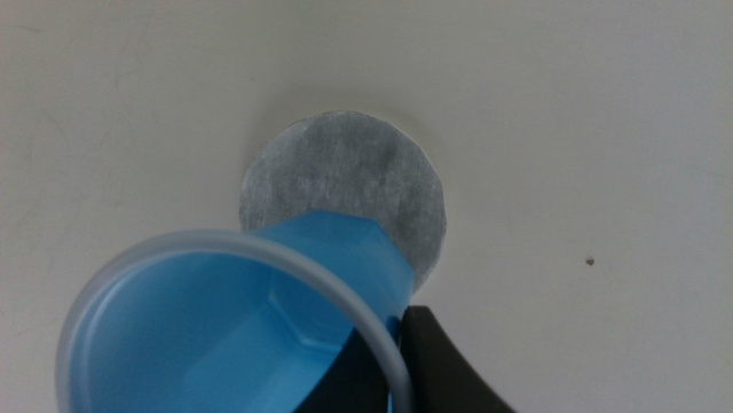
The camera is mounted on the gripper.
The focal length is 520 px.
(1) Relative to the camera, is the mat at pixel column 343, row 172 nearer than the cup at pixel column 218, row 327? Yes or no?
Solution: no
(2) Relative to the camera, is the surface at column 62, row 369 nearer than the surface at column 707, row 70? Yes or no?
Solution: no
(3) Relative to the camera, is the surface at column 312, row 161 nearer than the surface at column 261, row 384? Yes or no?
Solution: no
